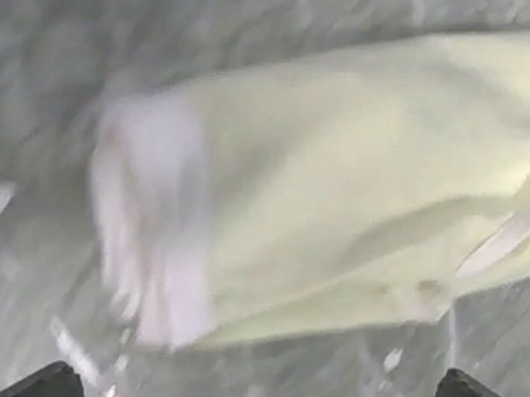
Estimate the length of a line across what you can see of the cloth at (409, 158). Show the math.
Real size ≈ 9.2 cm
Edges: (385, 44), (442, 314)
Size in the image = √((442 − 385)² + (314 − 44)²) = 276 px
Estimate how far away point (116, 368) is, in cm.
23.1
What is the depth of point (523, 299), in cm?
28.8
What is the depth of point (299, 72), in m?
0.219
